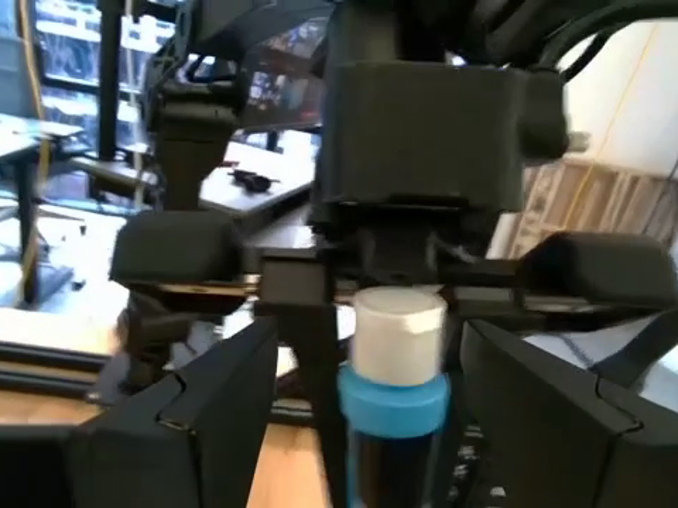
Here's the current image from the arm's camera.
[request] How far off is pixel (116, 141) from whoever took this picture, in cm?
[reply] It's 107.6 cm away.
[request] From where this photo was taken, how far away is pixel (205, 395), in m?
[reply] Estimated at 0.066 m.
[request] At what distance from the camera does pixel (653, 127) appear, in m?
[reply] The depth is 3.109 m.
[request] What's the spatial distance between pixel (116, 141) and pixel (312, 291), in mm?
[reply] Roughly 1104 mm in a straight line.
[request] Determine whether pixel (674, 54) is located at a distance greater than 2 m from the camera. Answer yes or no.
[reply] Yes
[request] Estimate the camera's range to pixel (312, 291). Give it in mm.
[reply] It's about 145 mm away.
